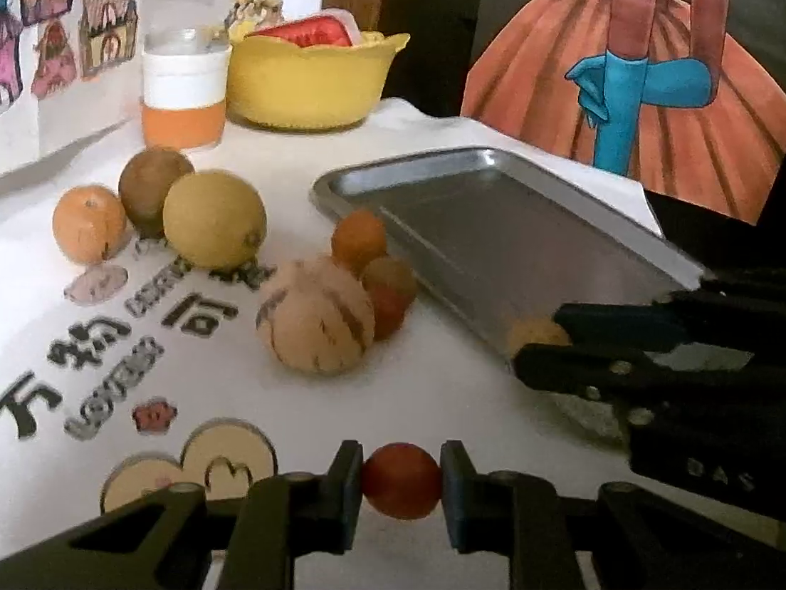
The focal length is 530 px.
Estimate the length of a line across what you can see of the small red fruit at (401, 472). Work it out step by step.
Actual size: about 2.2 cm
Edges: (401, 442), (401, 520)
Size in pixels = 520 - 442 = 78 px
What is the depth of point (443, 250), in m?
0.34
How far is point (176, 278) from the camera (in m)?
0.27
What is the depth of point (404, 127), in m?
0.57
